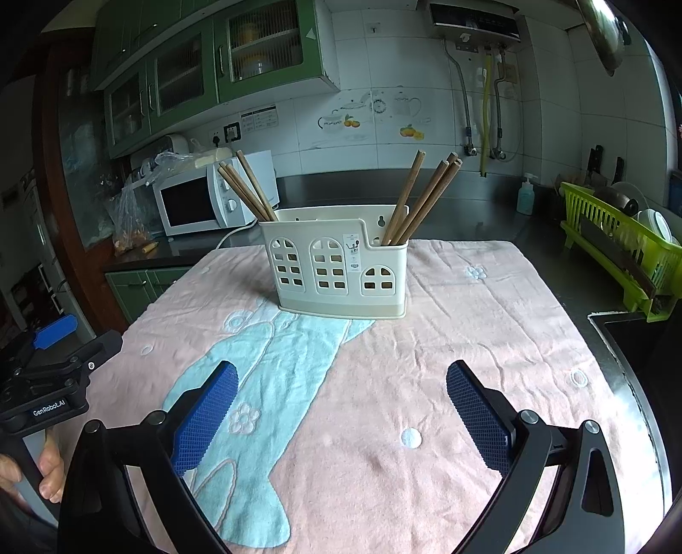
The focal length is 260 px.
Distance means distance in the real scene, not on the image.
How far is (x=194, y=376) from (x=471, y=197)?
44.14 inches

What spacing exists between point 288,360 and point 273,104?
1.080 m

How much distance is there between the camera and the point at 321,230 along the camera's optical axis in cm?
30.6

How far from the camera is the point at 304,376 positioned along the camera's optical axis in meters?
0.288

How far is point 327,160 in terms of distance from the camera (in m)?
1.011

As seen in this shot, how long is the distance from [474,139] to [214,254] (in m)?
1.041

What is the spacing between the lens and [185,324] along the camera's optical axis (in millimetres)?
386

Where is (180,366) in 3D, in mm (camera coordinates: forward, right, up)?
(307, -223, -106)

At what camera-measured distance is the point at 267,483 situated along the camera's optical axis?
0.591 feet

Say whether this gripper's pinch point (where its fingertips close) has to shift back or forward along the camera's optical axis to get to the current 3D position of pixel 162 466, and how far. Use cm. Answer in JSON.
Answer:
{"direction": "back", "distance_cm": 8.5}

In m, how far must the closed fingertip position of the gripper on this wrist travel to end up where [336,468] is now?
0.136

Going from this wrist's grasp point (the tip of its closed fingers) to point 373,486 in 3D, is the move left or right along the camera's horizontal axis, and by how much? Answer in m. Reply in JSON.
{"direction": "right", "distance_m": 0.027}

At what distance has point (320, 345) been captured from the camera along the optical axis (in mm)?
327

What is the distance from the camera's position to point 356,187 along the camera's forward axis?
103.7cm

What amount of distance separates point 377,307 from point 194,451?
30.6 centimetres

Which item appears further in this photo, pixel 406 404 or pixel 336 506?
pixel 406 404

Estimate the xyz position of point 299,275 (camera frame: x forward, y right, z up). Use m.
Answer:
(0.356, -0.056, 0.020)

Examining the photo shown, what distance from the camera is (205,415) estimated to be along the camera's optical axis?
78 mm

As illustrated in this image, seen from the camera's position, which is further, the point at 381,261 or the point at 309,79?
the point at 309,79

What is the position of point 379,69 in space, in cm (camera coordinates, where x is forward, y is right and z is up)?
(75.6, 15.6, 87.4)

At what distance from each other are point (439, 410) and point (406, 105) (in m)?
1.055

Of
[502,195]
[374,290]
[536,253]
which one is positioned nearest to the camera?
[374,290]

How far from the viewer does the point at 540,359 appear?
24.9 centimetres

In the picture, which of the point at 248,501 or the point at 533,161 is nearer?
the point at 248,501

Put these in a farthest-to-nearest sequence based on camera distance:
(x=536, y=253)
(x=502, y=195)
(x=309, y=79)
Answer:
(x=502, y=195)
(x=309, y=79)
(x=536, y=253)

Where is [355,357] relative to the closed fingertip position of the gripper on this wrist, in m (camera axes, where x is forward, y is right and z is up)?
(0.175, 0.017, -0.043)

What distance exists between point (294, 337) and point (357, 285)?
0.357 feet
